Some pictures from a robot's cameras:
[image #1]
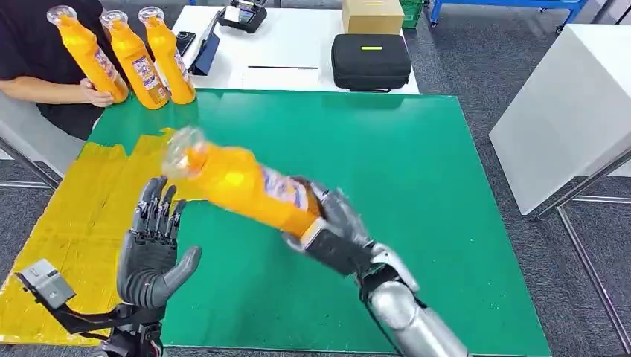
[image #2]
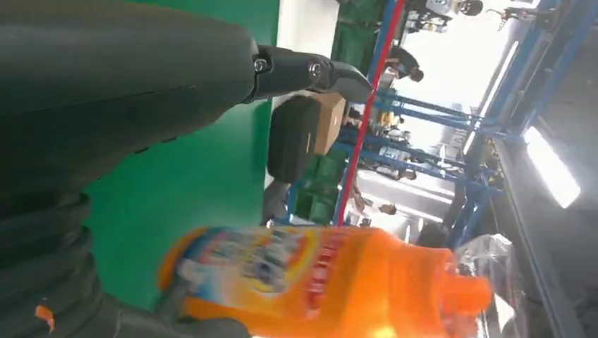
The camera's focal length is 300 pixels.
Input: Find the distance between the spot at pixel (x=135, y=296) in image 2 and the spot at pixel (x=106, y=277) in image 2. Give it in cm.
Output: about 10.4 centimetres
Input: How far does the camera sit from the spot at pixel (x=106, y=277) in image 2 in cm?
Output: about 47.3 centimetres
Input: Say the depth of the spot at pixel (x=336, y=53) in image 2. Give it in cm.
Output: about 253.0 centimetres
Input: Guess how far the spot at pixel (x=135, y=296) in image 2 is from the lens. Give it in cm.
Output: about 55.6 centimetres
